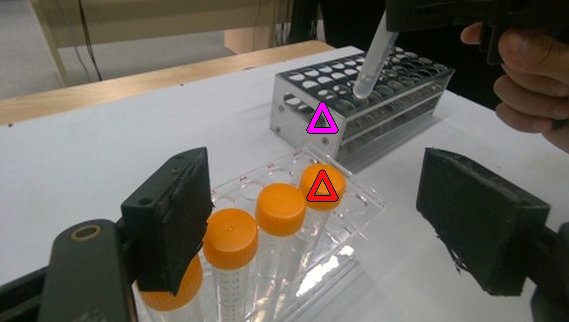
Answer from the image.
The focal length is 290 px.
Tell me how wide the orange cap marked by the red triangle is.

Approximately 2.0cm

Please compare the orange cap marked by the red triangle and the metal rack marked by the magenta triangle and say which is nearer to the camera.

The orange cap

